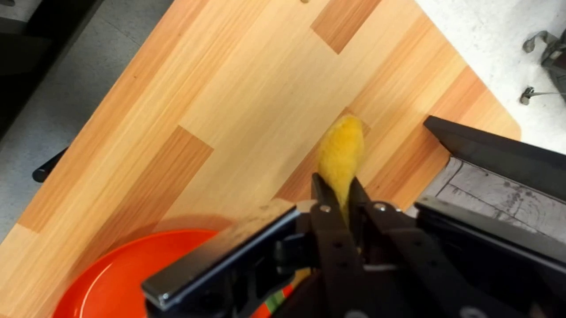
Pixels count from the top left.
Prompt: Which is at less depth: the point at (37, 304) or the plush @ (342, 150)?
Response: the plush @ (342, 150)

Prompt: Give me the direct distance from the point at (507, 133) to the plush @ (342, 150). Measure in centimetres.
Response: approximately 21.5 cm

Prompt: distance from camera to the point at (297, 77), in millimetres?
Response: approximately 231 mm

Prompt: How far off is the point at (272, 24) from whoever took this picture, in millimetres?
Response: approximately 216 mm

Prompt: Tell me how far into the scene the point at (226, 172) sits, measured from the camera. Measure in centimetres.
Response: approximately 24.0 cm

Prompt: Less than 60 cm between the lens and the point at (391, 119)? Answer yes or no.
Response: yes

